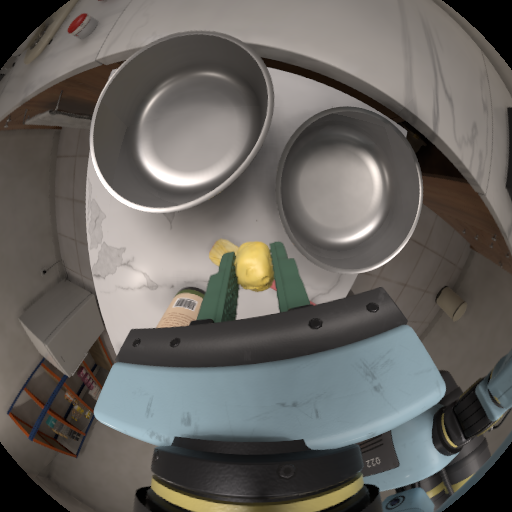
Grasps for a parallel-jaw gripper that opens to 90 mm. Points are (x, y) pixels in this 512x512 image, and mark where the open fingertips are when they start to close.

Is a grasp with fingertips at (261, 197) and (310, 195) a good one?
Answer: Yes

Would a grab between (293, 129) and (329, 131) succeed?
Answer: No

